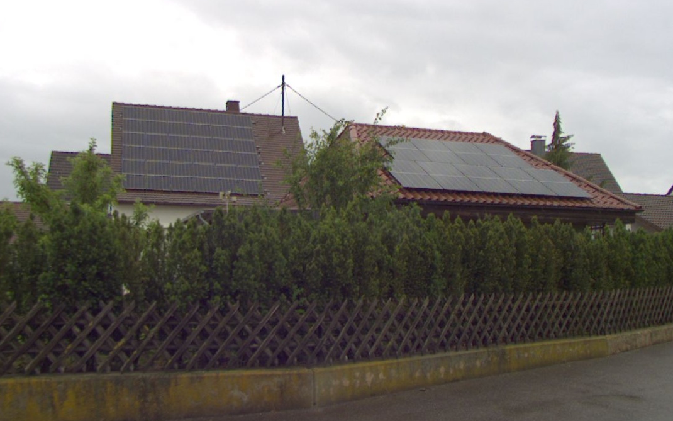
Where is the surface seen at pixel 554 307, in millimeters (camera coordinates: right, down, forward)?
(2666, 1160, 8019)

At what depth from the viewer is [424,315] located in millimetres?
6512

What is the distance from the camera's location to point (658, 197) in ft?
114

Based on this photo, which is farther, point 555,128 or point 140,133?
point 555,128

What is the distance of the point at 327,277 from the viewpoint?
6.26 m

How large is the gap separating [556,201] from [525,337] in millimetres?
8535

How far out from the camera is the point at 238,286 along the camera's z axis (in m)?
5.46

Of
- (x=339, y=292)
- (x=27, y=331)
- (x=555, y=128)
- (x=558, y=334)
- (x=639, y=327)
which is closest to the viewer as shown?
(x=27, y=331)

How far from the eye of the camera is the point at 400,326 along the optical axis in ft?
22.9

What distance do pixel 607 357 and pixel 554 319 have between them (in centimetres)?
108

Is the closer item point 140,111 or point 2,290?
point 2,290

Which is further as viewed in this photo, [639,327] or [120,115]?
[120,115]

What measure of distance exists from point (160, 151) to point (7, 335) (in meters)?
24.3

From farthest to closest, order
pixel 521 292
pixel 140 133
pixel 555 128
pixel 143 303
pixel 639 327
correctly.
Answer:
pixel 555 128
pixel 140 133
pixel 639 327
pixel 521 292
pixel 143 303

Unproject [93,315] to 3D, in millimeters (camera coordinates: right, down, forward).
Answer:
(-1979, 818, 4867)

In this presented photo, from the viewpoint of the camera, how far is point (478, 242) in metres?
7.70

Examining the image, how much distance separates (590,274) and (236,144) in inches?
889

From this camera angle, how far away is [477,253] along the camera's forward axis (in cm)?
767

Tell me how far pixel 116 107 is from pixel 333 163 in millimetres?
21990

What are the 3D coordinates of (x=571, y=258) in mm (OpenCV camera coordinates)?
(3181, 643, 8939)

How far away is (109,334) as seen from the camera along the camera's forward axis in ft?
17.2

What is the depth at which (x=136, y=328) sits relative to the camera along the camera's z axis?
4.97 metres

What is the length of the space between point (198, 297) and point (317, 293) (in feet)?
4.25
